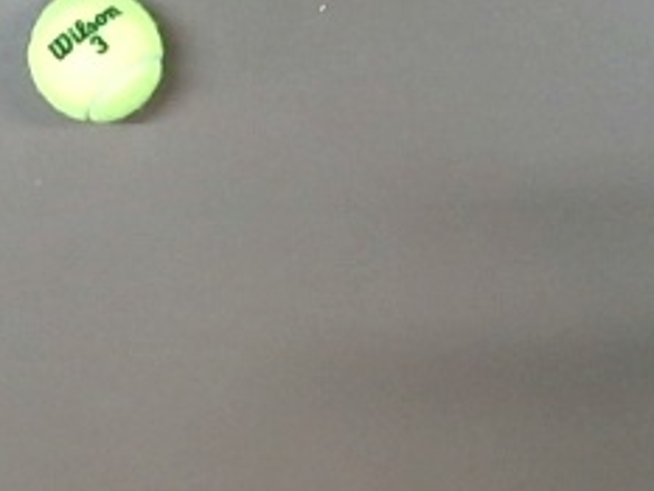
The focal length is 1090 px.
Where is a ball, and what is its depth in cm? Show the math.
Location: (94, 46)
Opposite edges: (29, 54), (161, 54)
Size in pixels = 161 - 29 = 132 px
Actual size ≈ 6.6 cm
Distance from the camera = focal length · actual size / size in pixels = 1090 · 6.6 / 132 = 54.5 cm
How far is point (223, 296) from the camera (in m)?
0.62
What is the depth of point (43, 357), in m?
0.63
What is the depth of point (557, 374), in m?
0.63
